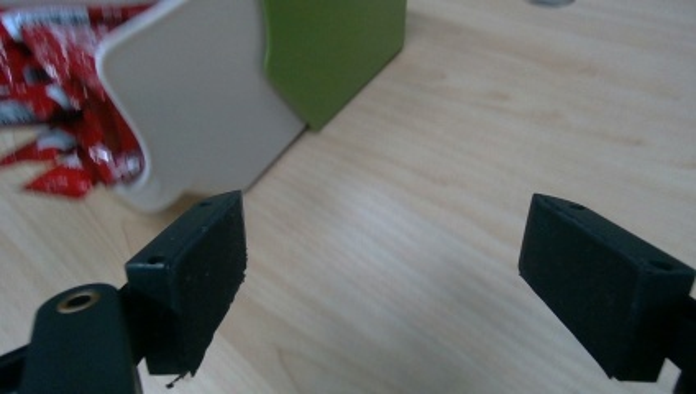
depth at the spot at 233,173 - 0.20 m.
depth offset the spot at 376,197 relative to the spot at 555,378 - 0.06 m.
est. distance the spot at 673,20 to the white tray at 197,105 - 0.38 m.
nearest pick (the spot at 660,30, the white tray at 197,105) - The white tray at 197,105.
